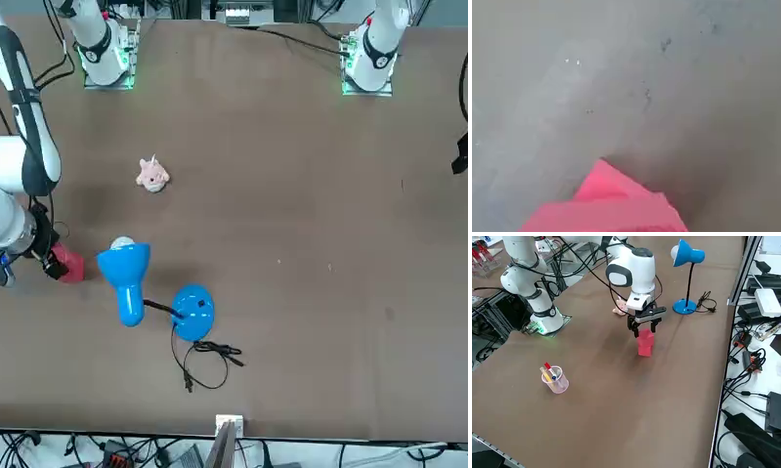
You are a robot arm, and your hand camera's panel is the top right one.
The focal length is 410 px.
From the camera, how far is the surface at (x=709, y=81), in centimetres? 26
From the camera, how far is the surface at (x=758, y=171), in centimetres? 26
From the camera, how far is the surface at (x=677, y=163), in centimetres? 26
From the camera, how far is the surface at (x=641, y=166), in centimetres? 26
